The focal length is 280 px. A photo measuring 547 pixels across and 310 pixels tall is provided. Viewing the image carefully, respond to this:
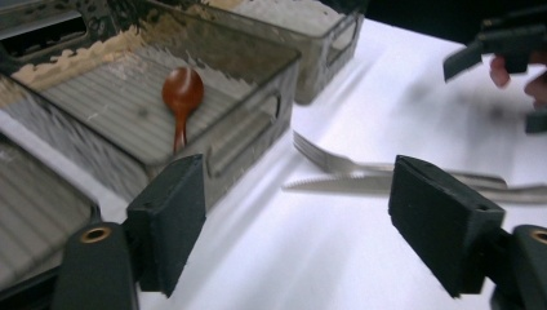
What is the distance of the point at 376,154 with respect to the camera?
261 mm

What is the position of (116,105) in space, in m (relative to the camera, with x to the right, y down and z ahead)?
(-0.161, -0.051, 0.286)

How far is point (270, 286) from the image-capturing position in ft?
0.580

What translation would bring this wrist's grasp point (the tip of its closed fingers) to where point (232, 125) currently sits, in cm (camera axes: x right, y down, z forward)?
(-3.6, -2.6, 6.8)

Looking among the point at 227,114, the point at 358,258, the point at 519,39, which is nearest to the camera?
the point at 227,114

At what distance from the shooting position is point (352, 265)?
18.9 cm

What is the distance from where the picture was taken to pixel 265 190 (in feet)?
0.741

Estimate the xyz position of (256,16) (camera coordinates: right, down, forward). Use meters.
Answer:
(-0.028, -0.217, 0.437)

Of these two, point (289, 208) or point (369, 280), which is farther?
point (289, 208)

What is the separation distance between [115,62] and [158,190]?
33.4cm

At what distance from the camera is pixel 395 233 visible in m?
0.207

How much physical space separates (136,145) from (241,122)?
12.0cm

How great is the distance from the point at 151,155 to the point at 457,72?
0.303m

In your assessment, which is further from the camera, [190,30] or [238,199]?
[190,30]

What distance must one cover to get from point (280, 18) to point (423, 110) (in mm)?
244

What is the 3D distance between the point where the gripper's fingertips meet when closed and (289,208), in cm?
10.8

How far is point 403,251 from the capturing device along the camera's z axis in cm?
19.8

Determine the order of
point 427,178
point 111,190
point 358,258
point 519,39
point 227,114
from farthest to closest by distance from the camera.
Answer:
point 519,39
point 111,190
point 358,258
point 227,114
point 427,178

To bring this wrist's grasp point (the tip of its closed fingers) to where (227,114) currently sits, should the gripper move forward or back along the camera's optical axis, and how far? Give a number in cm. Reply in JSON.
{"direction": "forward", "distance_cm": 5.7}

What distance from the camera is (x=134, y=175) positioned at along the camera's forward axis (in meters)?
0.155

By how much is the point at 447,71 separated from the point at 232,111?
0.764 feet

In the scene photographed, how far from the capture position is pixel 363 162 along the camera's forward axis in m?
0.253

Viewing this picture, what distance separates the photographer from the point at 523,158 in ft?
0.881

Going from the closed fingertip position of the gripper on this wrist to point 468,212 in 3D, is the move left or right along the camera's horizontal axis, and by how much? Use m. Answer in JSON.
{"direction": "right", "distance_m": 0.036}

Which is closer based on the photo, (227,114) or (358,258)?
(227,114)

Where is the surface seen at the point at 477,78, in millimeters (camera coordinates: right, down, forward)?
(272, -103, 370)

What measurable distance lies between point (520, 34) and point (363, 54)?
0.179 meters
